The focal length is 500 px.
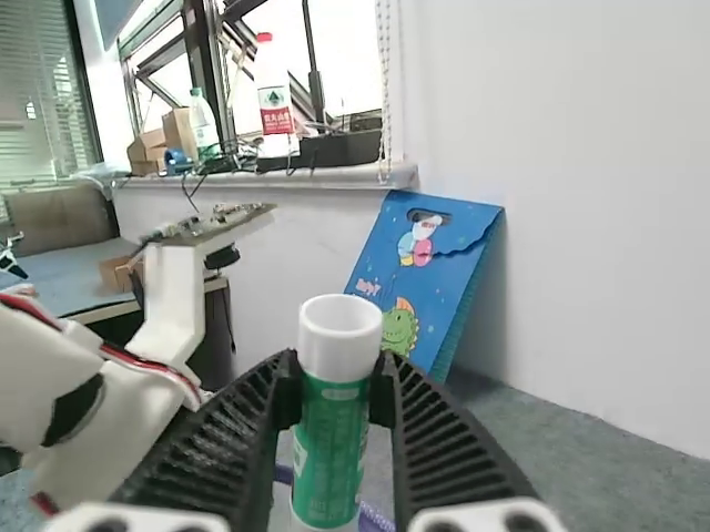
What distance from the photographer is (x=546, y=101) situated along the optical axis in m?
0.490

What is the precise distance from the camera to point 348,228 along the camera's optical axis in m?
0.795

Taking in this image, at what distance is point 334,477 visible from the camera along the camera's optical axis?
0.421 feet

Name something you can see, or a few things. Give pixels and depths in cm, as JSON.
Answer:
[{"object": "glue stick", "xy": [330, 453], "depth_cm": 12.6}]

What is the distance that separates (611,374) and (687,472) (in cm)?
10.1

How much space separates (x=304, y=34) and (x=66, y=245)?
1612mm

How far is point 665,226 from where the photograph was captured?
0.425 m

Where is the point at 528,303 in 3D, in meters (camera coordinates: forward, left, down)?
(0.546, -0.176, 0.040)

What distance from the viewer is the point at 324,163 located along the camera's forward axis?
808 millimetres

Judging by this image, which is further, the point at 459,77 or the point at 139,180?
the point at 139,180

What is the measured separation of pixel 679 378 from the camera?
439mm

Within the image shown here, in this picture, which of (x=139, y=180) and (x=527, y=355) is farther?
(x=139, y=180)

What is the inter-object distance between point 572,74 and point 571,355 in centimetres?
27.5

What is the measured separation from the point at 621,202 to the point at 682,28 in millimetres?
143

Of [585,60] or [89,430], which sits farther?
[585,60]

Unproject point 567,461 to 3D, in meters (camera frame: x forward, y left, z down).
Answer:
(0.458, -0.183, 0.178)

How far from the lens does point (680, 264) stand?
0.421m

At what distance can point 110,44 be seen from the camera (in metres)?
2.082
